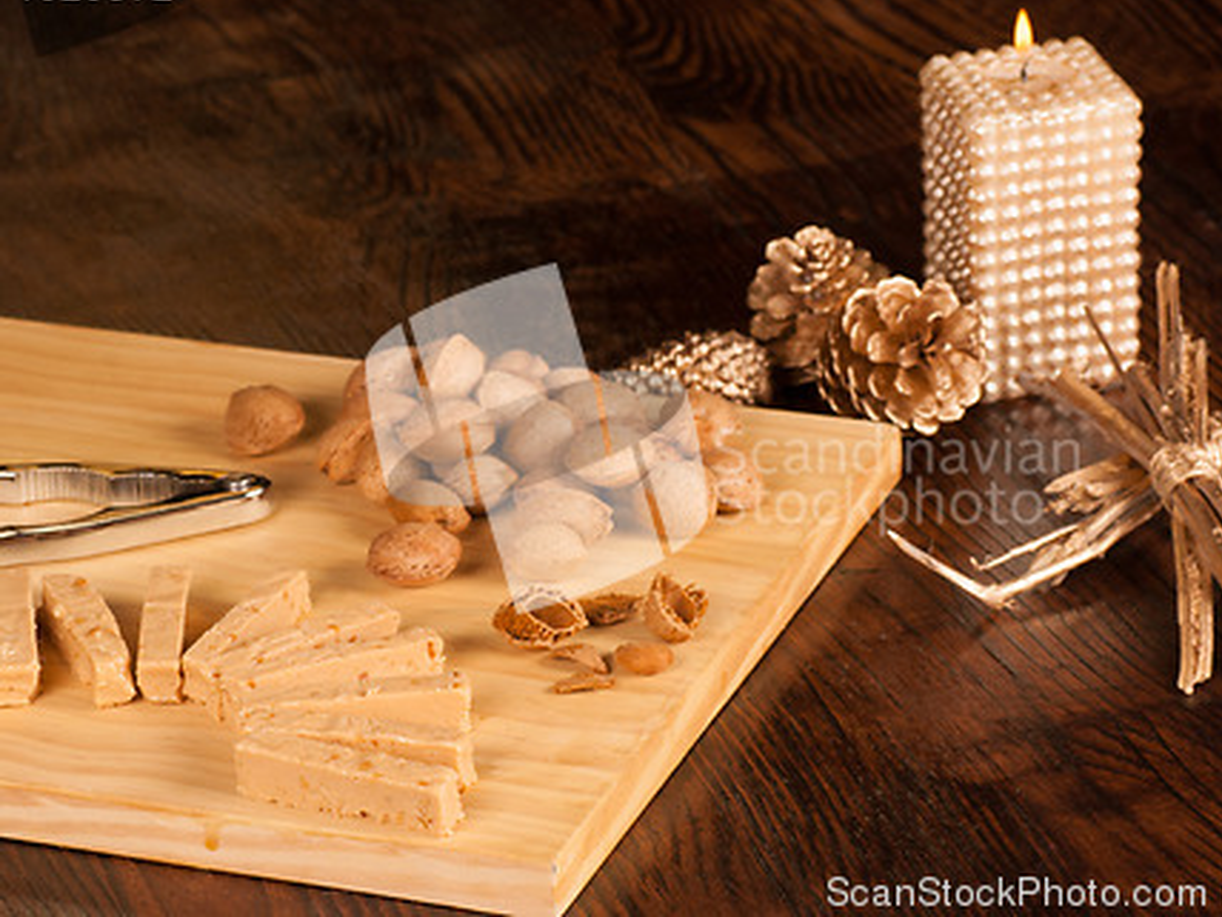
[request] How far does the pine cone near (903, 355) lie from the point of view of this shot? Give it in centimeters. No need to be exact. Spell it out.
[reply] One hundred eleven centimetres.
[request] Distance of pixel (358, 509) from the lens? Give it in centimeters. No need to be exact. Spell it out.
[reply] One hundred nine centimetres.
[request] The lit candle near (1034, 201) and pixel (609, 735): which is further from the camera?
[reply] The lit candle near (1034, 201).
[request] please estimate depth for pixel (212, 678)
Give it in centimeters. No need to be exact. Spell it out.
[reply] Ninety-eight centimetres.
[request] Find the distance between the lit candle near (1034, 201) and the pine cone near (903, 355). Give it in centimeters. No need to be exact. Spell it out.
[reply] Seven centimetres.
[request] From this vantage point, how far off is pixel (652, 424)? Give it in centimeters. No need to be exact. Spell it out.
[reply] One hundred ten centimetres.
